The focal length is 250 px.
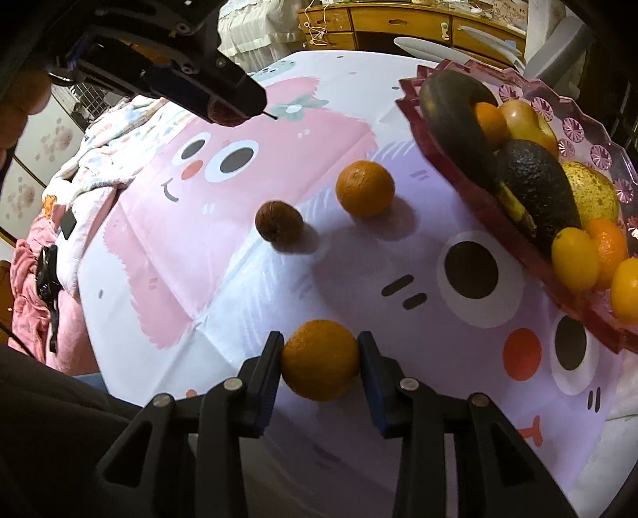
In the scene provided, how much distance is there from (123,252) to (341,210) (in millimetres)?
269

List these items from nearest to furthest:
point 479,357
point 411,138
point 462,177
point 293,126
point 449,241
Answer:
1. point 462,177
2. point 479,357
3. point 449,241
4. point 411,138
5. point 293,126

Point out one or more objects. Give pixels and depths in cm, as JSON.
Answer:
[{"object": "tray", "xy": [413, 114], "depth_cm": 10.7}, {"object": "tabletop", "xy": [280, 299], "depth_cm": 15.8}, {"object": "brown fruit", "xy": [280, 227], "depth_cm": 15.6}, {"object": "orange", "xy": [319, 361], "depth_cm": 9.8}]

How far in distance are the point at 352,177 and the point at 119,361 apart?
26.9 centimetres

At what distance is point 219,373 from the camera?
14.7 centimetres

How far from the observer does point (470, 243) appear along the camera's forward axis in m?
0.14

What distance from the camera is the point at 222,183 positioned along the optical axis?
0.731ft

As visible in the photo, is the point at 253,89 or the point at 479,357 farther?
the point at 479,357

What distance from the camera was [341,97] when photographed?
0.25 meters

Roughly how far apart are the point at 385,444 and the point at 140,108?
1576mm

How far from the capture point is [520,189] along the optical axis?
9.6 cm

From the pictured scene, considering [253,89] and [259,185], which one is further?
[259,185]

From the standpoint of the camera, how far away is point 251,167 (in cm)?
22.1

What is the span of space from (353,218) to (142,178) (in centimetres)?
35.6

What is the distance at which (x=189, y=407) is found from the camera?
0.06 metres

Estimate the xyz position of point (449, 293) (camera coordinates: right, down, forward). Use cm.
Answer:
(7.9, 1.2, 13.4)

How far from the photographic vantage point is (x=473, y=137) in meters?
0.09

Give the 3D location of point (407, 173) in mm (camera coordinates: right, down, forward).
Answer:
(71, -82, 176)
